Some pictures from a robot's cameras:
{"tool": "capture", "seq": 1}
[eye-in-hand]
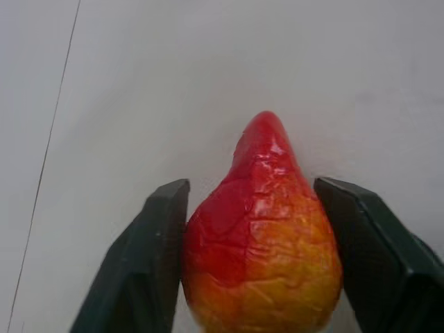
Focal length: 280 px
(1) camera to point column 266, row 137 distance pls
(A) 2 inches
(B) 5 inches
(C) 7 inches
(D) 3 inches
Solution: D
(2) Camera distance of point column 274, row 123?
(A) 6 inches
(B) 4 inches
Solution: B
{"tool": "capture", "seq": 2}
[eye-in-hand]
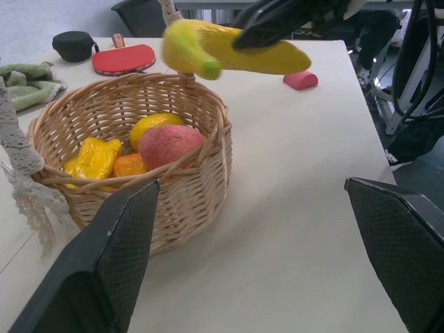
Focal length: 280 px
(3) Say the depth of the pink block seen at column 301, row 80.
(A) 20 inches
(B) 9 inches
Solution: A
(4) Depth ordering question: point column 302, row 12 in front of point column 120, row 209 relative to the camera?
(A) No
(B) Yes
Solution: A
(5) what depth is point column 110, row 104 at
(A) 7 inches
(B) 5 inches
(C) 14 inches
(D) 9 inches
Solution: C
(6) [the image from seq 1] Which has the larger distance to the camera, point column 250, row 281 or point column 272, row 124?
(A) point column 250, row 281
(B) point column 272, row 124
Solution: B
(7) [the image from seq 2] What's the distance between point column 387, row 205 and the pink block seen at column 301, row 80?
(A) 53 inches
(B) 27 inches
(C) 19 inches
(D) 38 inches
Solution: C
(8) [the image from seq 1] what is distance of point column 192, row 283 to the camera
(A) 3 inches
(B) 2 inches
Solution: A
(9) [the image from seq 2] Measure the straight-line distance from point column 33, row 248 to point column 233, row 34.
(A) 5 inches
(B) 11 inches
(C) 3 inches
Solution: B
